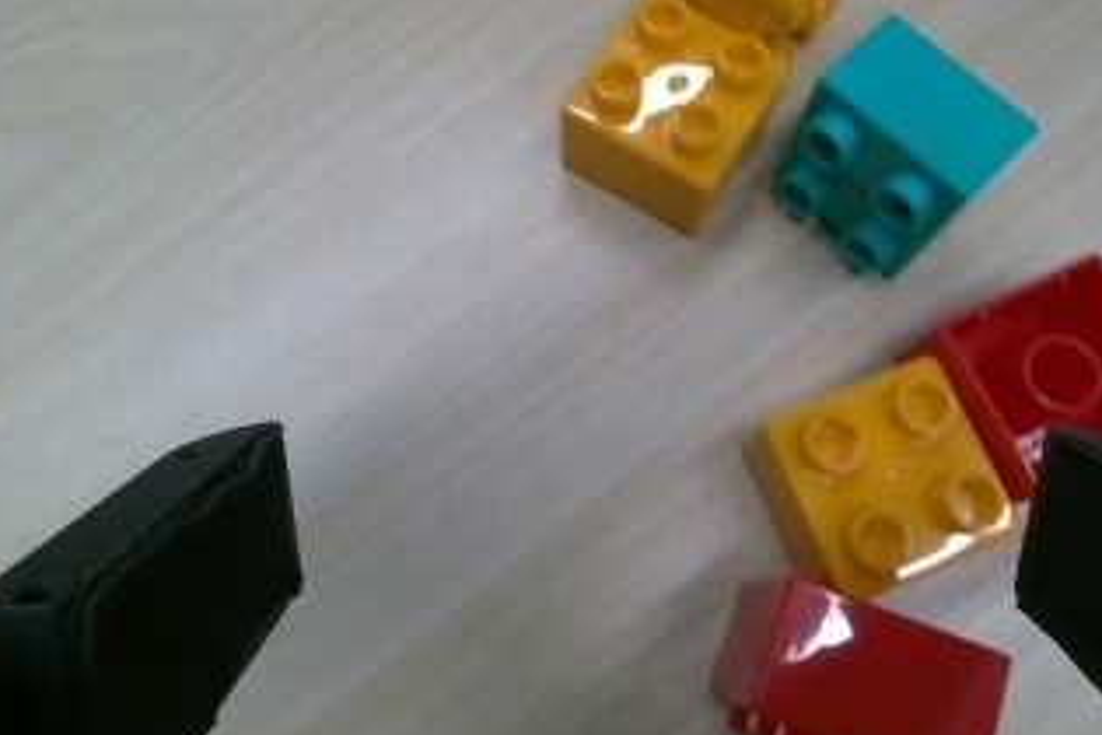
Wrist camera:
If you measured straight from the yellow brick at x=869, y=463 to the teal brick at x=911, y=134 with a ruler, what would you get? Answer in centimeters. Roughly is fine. roughly 5 centimeters
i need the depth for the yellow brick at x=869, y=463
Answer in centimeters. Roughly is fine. The yellow brick at x=869, y=463 sits about 12 centimeters away.
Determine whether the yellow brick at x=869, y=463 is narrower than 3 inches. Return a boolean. True
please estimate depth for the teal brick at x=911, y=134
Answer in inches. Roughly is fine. The camera is 5 inches from the teal brick at x=911, y=134.
